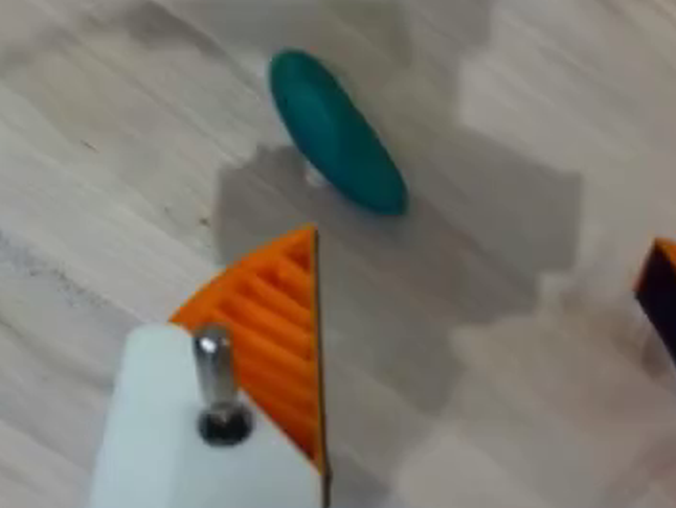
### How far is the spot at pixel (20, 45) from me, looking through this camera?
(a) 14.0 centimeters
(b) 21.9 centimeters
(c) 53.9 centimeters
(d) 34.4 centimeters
(d)

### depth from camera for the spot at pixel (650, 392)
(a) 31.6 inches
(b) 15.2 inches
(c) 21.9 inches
(b)

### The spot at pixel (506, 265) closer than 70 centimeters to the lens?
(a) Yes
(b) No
(a)

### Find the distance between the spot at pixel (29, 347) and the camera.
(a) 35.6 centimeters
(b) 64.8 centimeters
(a)

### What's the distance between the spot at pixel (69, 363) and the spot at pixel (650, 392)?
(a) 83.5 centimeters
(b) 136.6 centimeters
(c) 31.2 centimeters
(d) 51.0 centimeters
(c)

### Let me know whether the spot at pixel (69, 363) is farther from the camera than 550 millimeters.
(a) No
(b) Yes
(a)

